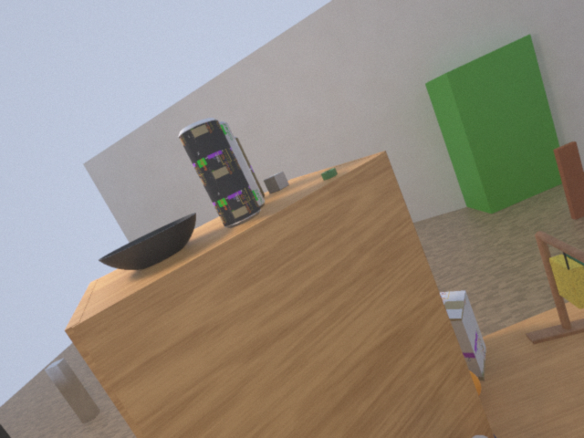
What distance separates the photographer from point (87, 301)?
0.351 meters

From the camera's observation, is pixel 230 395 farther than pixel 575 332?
No

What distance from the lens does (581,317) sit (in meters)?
0.730

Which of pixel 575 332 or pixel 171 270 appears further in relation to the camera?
pixel 575 332

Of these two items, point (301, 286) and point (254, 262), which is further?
point (301, 286)

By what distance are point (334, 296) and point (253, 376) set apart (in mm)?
134

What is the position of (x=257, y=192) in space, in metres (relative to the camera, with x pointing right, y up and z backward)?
(-0.050, 0.039, -0.457)

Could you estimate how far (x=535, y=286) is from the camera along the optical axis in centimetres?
187.0

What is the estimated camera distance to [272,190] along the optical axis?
0.589 meters

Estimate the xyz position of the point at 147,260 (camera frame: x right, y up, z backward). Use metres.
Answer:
(-0.173, -0.050, -0.373)

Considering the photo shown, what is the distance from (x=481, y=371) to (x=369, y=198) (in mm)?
538

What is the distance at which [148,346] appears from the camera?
29.2 centimetres

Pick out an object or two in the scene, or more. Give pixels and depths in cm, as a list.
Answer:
- cube [276,182]: 57.6 cm
- can [219,172]: 37.8 cm
- sponge [569,278]: 61.2 cm
- bowl [152,245]: 36.2 cm

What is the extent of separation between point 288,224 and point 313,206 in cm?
4.1

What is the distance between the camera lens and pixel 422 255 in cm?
48.2

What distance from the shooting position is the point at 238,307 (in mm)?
336

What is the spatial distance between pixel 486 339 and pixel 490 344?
0.018 metres

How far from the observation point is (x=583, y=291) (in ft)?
2.004
